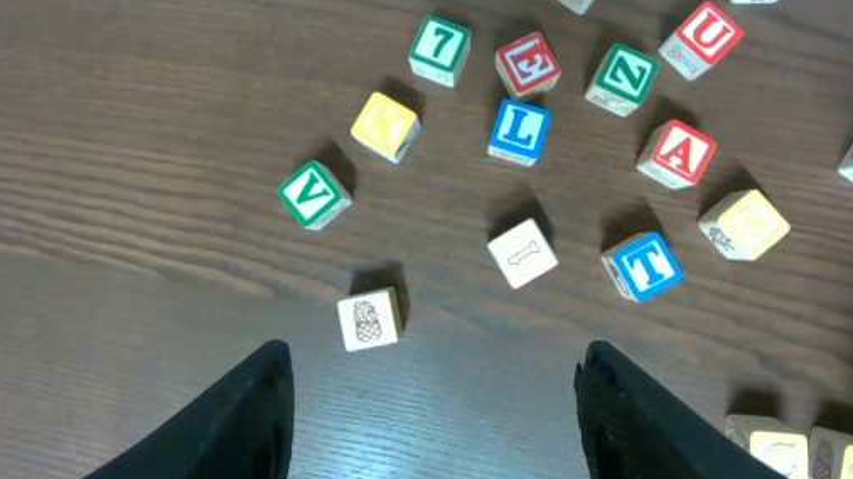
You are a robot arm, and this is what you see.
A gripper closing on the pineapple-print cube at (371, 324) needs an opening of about 1.4 inches.
